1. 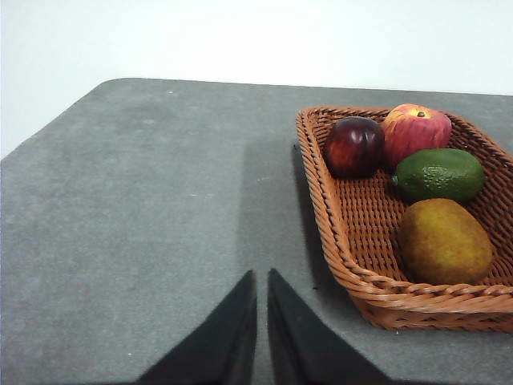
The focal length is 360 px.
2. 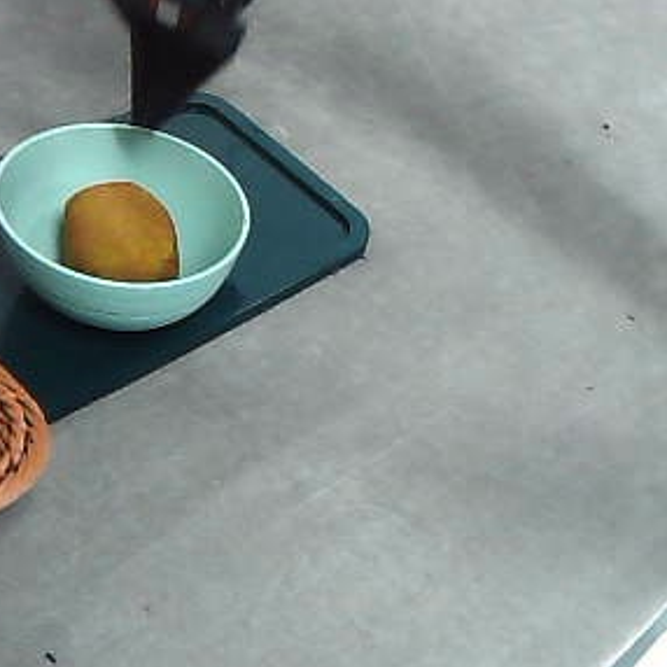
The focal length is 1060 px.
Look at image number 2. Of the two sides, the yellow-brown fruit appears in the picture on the left.
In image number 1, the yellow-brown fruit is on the right.
